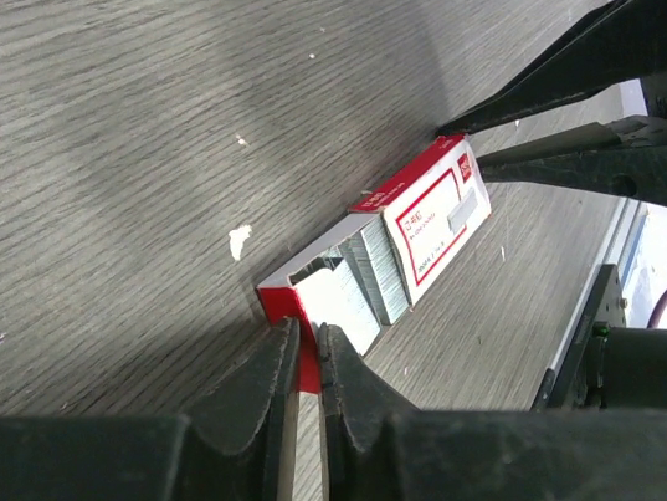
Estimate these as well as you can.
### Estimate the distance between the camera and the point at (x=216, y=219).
around 140 mm

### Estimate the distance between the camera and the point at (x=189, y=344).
around 131 mm

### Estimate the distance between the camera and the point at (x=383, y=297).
around 169 mm

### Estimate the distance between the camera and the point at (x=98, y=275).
around 113 mm

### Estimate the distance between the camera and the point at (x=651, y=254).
around 628 mm

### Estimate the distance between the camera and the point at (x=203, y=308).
around 135 mm

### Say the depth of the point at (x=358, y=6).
around 194 mm

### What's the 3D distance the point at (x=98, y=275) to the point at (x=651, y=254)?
around 662 mm

